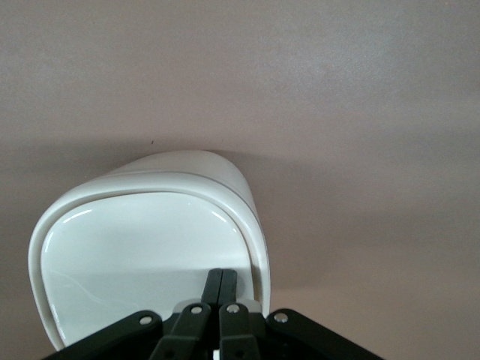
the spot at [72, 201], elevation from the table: 13.2 centimetres.
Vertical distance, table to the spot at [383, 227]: 0.0 centimetres.
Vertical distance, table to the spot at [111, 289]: 13.1 centimetres.
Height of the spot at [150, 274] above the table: 13.1 centimetres.
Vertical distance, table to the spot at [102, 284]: 13.1 centimetres.
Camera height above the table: 26.4 centimetres.
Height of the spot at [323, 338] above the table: 18.9 centimetres.
